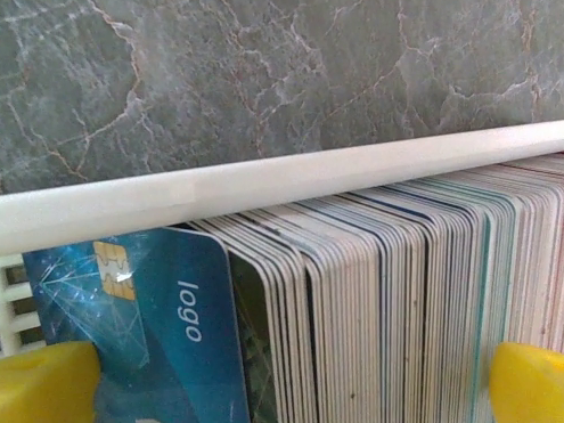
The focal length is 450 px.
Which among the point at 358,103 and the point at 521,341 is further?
the point at 358,103

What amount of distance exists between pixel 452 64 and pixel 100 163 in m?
0.11

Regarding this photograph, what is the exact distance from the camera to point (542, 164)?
0.349 feet

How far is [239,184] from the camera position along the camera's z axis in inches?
2.81

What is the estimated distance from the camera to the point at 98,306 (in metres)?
0.08

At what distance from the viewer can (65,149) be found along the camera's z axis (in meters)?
0.10

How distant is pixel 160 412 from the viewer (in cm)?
8.3

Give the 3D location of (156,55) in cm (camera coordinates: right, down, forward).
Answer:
(-2.8, -3.5, 9.9)

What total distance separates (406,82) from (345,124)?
2.5 cm

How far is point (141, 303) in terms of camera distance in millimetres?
76

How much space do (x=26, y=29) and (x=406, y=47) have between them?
0.10 m

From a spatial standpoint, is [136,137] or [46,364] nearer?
[46,364]

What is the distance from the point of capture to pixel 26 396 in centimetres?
7.1

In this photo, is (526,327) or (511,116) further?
(511,116)

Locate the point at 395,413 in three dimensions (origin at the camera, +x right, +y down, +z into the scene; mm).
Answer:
(21, 36, 81)

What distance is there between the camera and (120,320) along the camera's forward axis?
0.268 ft
